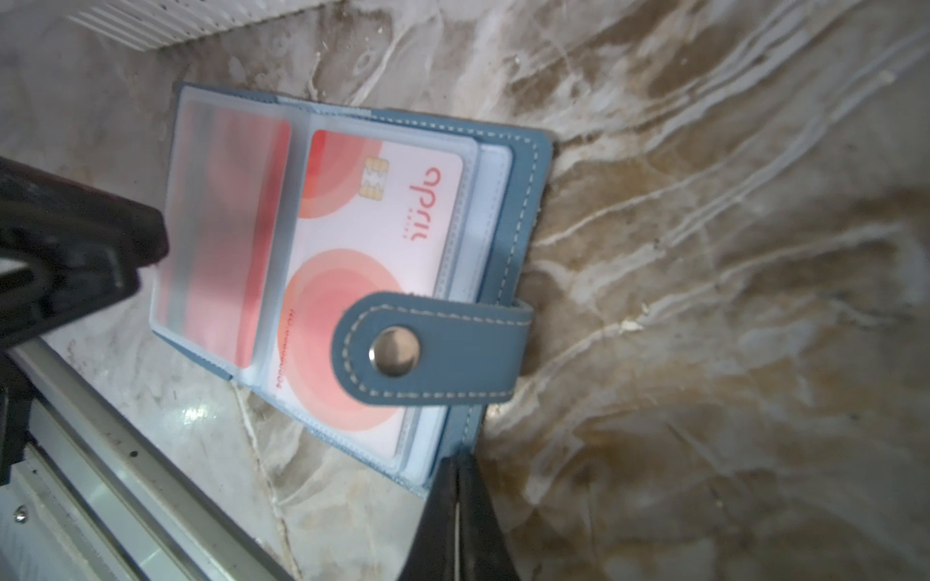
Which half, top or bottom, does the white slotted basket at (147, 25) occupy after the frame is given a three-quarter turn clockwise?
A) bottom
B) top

A)

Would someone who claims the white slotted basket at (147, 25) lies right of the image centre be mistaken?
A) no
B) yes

B)

